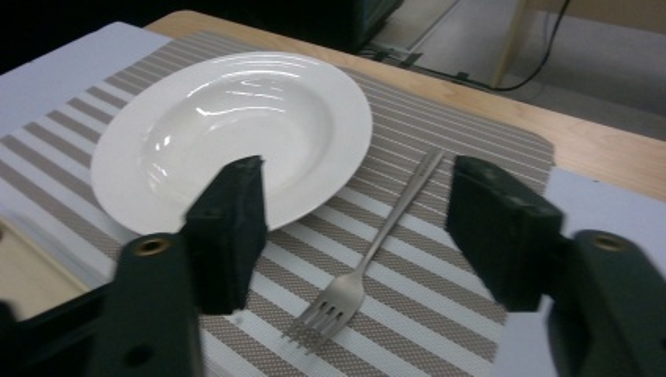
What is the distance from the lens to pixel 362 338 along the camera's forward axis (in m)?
0.194

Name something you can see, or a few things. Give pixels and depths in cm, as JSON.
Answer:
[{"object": "fork", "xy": [369, 253], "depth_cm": 22.6}]

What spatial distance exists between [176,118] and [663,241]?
0.376 meters

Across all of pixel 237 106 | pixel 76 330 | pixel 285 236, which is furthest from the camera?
pixel 237 106

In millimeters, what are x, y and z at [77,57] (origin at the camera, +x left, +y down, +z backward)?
(316, -163, -421)

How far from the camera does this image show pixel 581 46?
1676mm

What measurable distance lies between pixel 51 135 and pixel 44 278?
0.551 ft

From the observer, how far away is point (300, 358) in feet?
0.621

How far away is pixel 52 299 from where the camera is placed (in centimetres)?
21.6

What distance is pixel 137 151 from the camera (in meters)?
0.267

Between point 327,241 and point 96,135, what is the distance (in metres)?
0.252

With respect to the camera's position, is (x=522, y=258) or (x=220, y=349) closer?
(x=522, y=258)

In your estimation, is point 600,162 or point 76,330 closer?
point 76,330

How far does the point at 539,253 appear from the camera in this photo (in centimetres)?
7.2

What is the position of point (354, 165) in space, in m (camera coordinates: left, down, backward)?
(-0.015, -0.015, -0.232)

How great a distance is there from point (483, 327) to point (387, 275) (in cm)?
6.1

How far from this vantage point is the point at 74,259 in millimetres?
237

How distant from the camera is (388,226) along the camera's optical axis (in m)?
0.236
